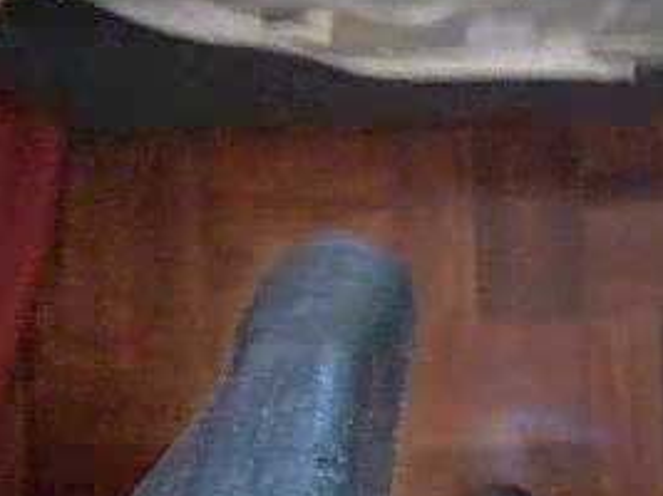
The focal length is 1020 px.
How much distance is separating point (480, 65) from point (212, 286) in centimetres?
30.3

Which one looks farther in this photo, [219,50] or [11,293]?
[11,293]

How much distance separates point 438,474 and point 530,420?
7.3cm

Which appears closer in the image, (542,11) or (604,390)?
(542,11)

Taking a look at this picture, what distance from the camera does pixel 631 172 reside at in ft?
2.196

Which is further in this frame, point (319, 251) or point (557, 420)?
point (557, 420)

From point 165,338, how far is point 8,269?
111 mm

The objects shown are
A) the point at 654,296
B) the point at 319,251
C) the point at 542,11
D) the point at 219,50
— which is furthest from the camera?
the point at 654,296

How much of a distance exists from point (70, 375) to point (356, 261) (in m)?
0.670

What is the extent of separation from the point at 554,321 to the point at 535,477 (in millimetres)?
108

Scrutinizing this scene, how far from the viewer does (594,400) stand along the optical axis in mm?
667

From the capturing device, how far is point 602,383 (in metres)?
0.667

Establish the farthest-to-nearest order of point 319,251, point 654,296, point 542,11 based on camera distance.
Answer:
point 654,296, point 542,11, point 319,251

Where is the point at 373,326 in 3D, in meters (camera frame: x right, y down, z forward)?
(0.003, 0.006, 0.082)

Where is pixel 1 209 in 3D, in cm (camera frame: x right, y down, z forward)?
(-20.3, -2.4, 66.2)

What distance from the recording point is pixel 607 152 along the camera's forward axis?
0.673 meters

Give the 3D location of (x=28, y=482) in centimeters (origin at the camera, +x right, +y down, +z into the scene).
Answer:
(-20.7, 16.3, 73.3)

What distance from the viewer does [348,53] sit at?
1.597ft

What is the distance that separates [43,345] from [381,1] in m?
0.414

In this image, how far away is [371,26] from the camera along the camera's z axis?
45.6 cm

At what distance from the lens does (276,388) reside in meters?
0.071

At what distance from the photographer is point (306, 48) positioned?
481 millimetres

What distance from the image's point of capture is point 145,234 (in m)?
0.730
